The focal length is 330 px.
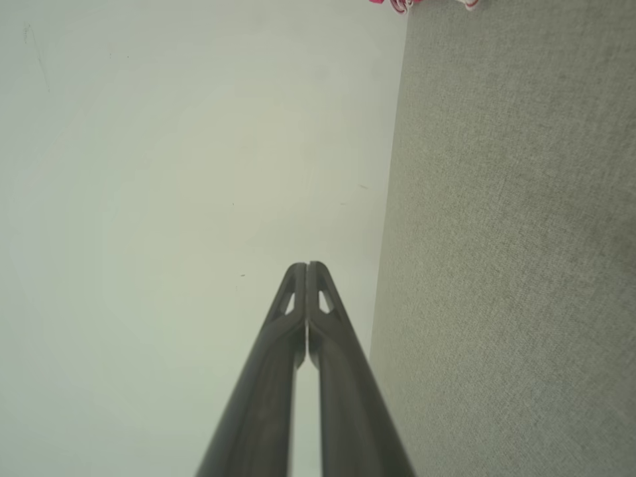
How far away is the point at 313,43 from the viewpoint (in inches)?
17.03

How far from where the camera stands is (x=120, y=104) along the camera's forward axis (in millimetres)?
424

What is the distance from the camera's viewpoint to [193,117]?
434mm

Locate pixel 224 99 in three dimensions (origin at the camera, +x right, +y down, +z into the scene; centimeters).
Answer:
(-12.0, -17.9, 43.0)

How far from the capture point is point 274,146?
0.454 meters

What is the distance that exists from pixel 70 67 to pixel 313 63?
1.001 feet

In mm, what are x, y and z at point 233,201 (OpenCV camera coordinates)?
(-122, -54, 474)

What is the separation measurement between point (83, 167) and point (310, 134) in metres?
0.314

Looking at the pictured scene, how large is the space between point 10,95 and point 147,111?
17.5cm

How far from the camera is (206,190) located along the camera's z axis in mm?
467

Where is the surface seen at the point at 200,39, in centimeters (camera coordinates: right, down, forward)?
(-14.5, -24.4, 41.3)

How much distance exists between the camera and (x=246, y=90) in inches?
16.95

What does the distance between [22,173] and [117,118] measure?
0.520 feet

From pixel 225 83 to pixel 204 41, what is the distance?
5.3 cm

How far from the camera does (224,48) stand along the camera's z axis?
417 mm

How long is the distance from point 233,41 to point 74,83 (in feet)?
0.683

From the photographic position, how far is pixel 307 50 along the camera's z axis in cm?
43.2

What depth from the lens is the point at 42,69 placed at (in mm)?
409
